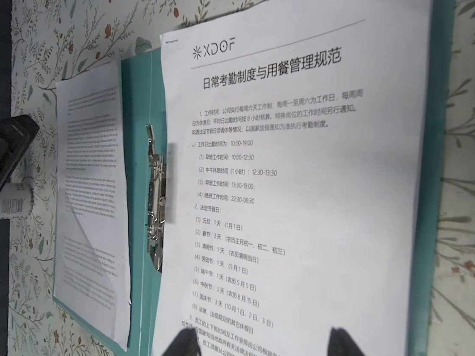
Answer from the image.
Input: From the camera's point of view, which way should the gripper move to get away from the thin teal-green folder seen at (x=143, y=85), right or left?
Output: right
Input: Which side edge, left or right, would the thin teal-green folder leave the frame through if it took the longest horizontal path out?
Output: right
